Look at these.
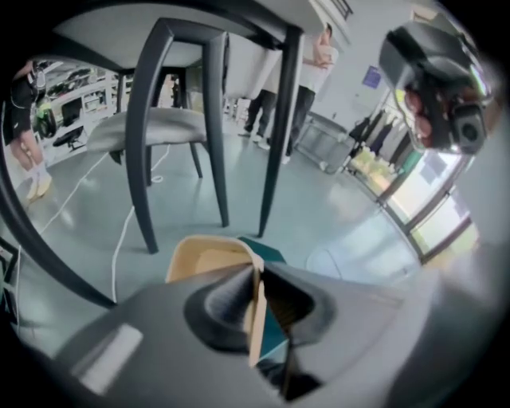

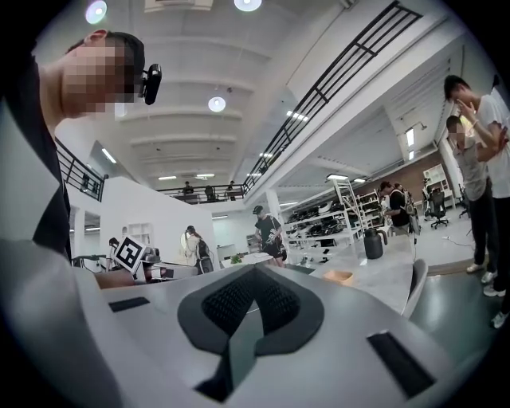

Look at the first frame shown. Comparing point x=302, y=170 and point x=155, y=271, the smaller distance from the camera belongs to point x=155, y=271.
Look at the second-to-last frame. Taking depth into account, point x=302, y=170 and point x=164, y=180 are 143.3 centimeters apart.
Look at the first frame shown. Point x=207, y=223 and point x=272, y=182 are 37.4 centimeters apart.
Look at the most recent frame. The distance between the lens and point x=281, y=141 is 346.6 centimeters.
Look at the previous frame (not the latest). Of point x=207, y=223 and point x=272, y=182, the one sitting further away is point x=207, y=223.
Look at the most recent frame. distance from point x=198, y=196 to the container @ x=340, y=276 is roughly 587.6 centimeters
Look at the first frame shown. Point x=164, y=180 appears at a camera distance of 65.6 centimeters.
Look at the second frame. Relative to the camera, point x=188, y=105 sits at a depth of 365.6 centimeters.
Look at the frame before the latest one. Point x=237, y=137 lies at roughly 167.4 centimeters from the camera.
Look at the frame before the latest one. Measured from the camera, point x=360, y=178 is 190.6 centimeters away.
